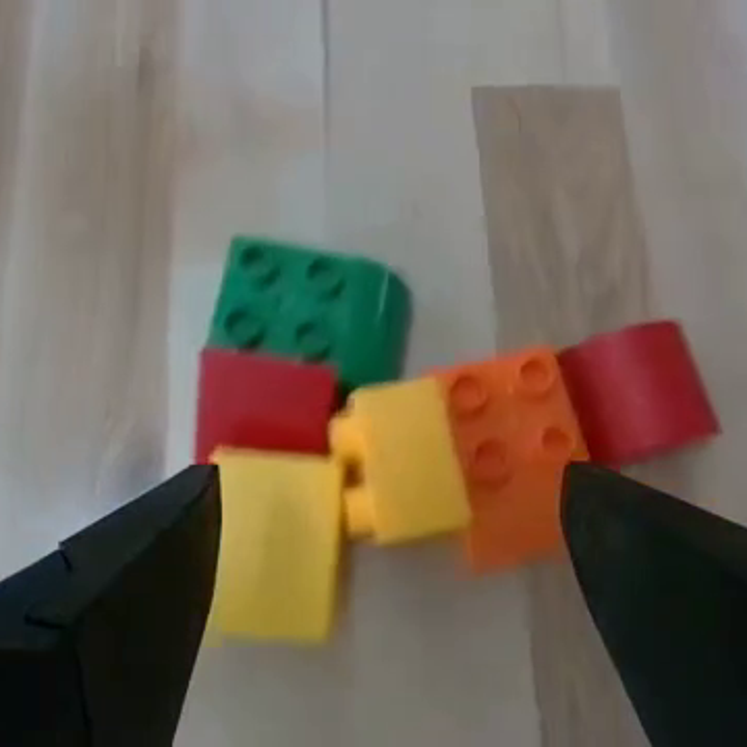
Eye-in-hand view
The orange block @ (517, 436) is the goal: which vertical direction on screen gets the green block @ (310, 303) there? Down
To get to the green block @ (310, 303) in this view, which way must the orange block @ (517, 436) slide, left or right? Left
